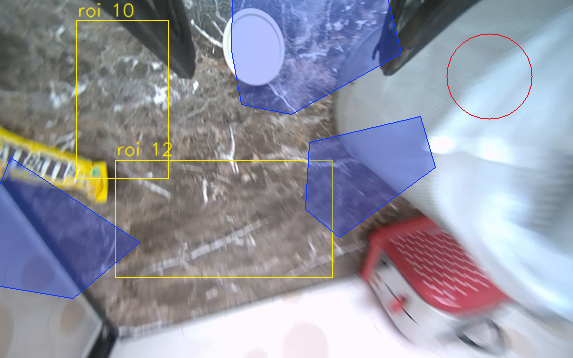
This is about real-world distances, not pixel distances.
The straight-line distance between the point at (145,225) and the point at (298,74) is 34.0 cm.
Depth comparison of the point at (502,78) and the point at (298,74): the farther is the point at (298,74).
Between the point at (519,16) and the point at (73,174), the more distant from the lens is the point at (73,174).
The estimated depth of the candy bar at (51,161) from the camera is 25.3 cm.
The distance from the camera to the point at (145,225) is 33.9 cm.
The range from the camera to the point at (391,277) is 43.9 cm.
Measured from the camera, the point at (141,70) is 25.3 cm away.
